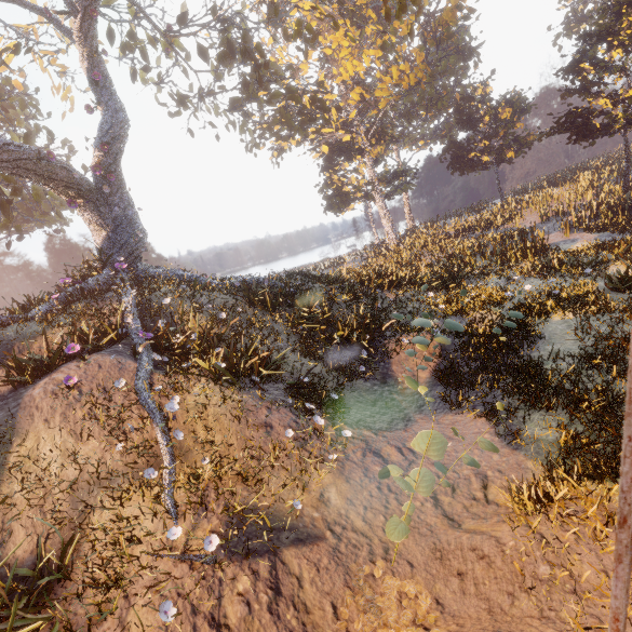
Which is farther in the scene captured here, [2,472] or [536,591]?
[2,472]

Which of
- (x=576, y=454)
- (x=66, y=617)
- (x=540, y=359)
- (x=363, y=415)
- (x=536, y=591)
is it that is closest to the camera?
(x=536, y=591)

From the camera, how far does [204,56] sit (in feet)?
64.8

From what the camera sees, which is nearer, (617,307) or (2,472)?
(2,472)

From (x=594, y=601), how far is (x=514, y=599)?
88 centimetres

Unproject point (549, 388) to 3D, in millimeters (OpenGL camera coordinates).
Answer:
(5801, -1806, -8411)

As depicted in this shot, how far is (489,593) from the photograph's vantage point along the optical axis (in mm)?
4559

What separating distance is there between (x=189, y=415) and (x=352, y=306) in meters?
7.91

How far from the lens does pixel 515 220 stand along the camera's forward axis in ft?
88.8

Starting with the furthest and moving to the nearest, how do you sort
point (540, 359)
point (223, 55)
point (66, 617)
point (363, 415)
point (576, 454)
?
1. point (223, 55)
2. point (540, 359)
3. point (363, 415)
4. point (576, 454)
5. point (66, 617)

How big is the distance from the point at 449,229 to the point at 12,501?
37470 millimetres

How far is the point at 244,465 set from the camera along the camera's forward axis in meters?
6.67

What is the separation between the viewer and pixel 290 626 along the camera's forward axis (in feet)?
15.2

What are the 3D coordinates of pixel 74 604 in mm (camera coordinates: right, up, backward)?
(-3706, -4429, -5298)

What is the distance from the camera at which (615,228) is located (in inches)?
718

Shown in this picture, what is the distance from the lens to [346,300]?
43.2 feet

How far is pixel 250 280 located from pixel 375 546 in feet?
33.9

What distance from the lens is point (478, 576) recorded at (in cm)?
475

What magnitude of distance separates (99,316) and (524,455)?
12.2 meters

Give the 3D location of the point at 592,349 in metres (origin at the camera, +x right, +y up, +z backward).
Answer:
(7.47, -0.91, -9.14)

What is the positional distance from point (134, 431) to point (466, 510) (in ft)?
21.8

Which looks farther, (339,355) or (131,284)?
(131,284)

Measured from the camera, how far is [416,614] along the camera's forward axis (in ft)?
15.5
